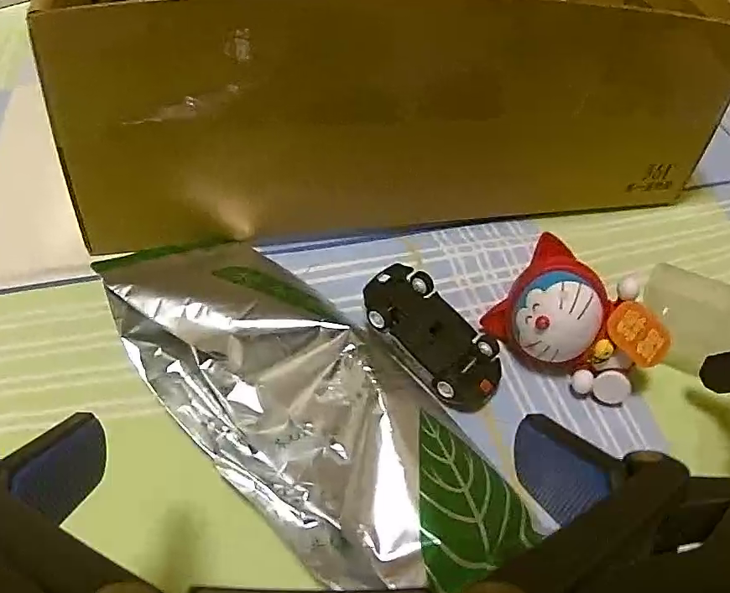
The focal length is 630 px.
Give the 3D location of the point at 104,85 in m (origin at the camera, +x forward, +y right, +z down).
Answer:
(0.201, -0.092, -0.075)

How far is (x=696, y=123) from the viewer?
0.966ft

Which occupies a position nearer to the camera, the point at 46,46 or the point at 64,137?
the point at 46,46

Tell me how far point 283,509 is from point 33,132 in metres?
0.266

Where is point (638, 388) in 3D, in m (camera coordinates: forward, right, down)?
(0.266, 0.126, 0.043)

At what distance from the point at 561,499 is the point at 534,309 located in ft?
0.451

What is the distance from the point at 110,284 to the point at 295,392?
3.23 inches

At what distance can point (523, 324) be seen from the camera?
0.250 m

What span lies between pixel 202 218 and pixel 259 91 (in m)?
0.072

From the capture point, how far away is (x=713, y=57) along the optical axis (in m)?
0.256

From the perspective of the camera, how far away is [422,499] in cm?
18.1

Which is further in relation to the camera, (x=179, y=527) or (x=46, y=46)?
(x=179, y=527)

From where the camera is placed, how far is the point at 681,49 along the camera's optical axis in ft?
0.814

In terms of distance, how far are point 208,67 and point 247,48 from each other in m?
0.016

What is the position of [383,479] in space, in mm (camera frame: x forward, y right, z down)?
(187, 6, 56)

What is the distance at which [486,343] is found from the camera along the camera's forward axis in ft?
0.840

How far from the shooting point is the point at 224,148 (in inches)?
9.44

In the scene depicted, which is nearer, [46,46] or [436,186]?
[46,46]

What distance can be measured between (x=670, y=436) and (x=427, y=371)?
0.118 meters

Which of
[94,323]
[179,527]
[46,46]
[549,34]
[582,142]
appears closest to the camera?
[46,46]

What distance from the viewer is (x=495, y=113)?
0.258 metres

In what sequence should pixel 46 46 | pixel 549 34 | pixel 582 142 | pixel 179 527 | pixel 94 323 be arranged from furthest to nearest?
pixel 582 142, pixel 94 323, pixel 549 34, pixel 179 527, pixel 46 46

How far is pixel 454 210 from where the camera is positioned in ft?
1.003
